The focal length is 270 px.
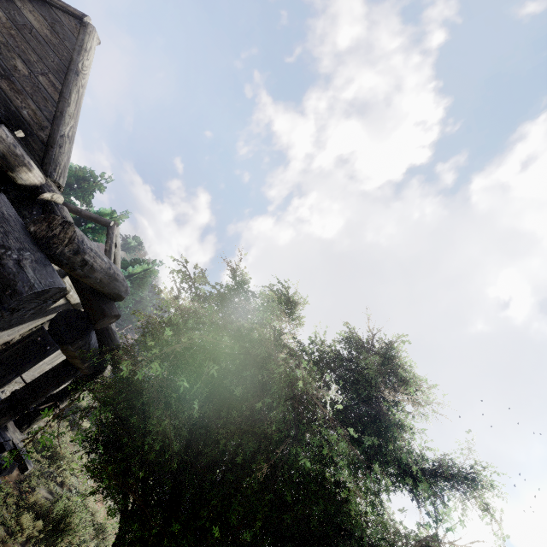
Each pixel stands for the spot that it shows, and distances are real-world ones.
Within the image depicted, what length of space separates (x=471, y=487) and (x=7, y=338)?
10.8m

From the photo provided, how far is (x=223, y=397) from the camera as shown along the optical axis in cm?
340

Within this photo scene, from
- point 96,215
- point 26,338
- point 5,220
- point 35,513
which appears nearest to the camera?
point 5,220

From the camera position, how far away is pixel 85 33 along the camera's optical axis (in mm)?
6820

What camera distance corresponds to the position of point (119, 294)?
4695mm

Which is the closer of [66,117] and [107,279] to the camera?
[107,279]

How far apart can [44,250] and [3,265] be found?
40cm

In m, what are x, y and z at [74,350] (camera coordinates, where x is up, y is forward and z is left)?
(-1.29, 4.57, 3.32)

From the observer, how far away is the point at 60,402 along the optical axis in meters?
7.17

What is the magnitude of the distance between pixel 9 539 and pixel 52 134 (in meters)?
10.2

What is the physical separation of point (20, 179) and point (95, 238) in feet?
77.3

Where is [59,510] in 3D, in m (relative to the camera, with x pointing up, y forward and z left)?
(-7.87, 9.08, 7.11)

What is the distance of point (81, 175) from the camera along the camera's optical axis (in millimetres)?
28859

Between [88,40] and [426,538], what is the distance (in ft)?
35.8

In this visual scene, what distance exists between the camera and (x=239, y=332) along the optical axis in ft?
8.70

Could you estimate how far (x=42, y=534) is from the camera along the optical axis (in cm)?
812

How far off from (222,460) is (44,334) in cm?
319

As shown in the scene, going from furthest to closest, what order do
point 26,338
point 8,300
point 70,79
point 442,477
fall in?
point 70,79 > point 442,477 > point 26,338 > point 8,300

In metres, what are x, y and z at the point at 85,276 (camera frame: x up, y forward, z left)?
(-0.04, 3.45, 2.37)

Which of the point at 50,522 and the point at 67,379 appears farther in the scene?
the point at 50,522

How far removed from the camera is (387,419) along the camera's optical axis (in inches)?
164

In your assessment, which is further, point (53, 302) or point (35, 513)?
point (35, 513)

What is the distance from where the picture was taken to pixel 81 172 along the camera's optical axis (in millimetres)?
28766
